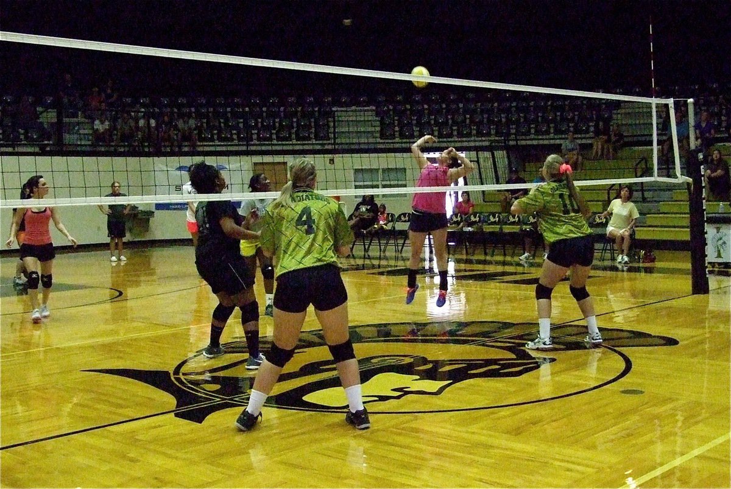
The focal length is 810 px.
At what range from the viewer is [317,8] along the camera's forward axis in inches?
877

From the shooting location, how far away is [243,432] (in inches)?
194

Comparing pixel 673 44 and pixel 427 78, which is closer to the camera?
pixel 427 78

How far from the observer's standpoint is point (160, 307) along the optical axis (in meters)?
10.8

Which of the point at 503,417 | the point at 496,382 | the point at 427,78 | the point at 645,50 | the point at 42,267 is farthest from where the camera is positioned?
the point at 645,50

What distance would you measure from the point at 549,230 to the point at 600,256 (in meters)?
9.83

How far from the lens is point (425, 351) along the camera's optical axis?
23.8 ft

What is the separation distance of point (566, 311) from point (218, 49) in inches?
655

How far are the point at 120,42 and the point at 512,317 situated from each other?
1671 cm

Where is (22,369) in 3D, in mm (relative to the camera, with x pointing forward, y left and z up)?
(7012, 2978, -1083)

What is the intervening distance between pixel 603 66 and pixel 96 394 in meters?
18.6

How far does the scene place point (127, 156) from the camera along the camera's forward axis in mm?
18047

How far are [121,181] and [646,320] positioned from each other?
660 inches

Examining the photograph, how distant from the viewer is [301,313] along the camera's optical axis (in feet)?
15.9

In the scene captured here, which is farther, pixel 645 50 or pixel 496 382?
pixel 645 50

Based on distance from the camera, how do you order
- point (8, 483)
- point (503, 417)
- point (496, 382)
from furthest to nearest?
point (496, 382) > point (503, 417) > point (8, 483)

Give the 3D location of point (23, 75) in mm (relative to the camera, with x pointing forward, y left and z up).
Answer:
(22094, 9350, 4629)

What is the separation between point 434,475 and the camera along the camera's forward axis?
407cm

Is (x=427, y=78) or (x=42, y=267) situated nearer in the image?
(x=427, y=78)

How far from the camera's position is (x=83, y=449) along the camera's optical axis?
470cm

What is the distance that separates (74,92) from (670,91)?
15.8 meters

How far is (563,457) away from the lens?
4.29m

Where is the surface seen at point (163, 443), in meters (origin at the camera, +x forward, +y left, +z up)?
(4.78, 1.19, -1.17)
